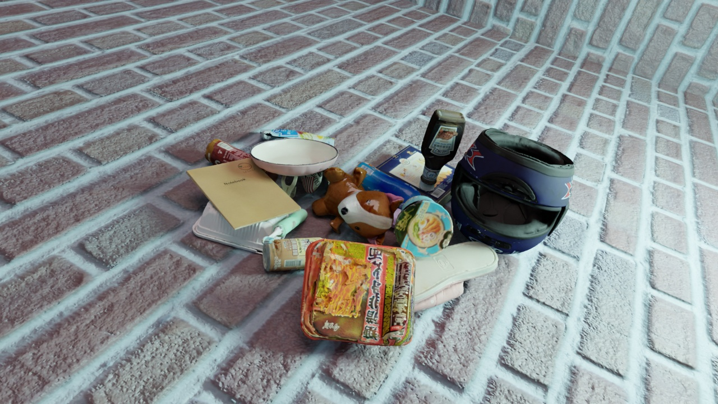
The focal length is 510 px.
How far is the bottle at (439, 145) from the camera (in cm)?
114.8
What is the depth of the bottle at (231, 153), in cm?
117.1
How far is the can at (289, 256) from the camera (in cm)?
95.8
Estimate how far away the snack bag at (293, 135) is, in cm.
131.5
